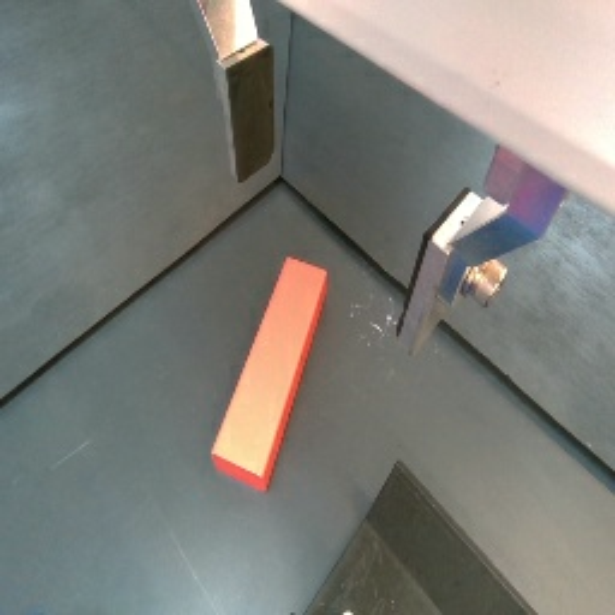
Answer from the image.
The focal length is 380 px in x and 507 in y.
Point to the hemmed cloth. not found
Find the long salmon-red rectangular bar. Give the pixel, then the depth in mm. (270, 371), 293 mm
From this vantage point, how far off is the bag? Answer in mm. bag not visible
